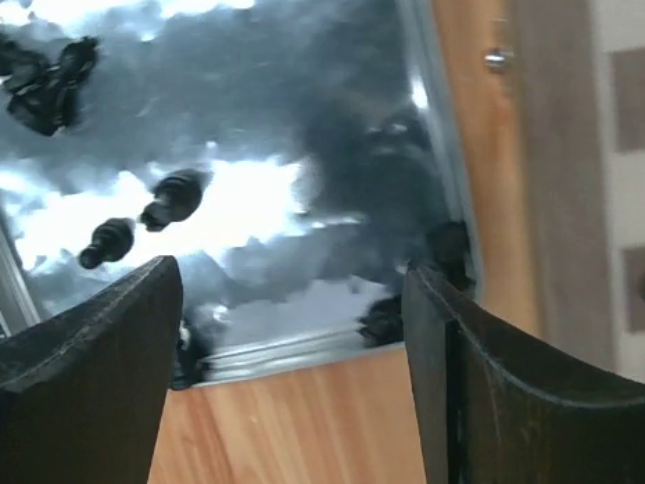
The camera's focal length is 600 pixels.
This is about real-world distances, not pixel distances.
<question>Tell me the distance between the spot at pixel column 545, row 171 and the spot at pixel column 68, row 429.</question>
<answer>about 15.3 centimetres</answer>
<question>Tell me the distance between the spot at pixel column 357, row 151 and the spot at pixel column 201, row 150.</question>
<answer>about 5.7 centimetres</answer>
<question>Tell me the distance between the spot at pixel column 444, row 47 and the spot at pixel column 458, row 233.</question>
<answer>about 6.5 centimetres</answer>
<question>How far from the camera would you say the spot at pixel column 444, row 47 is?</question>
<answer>about 19.8 centimetres</answer>
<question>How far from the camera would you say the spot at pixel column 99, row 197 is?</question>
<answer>about 22.6 centimetres</answer>
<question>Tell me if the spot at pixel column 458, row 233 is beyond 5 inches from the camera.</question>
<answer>yes</answer>
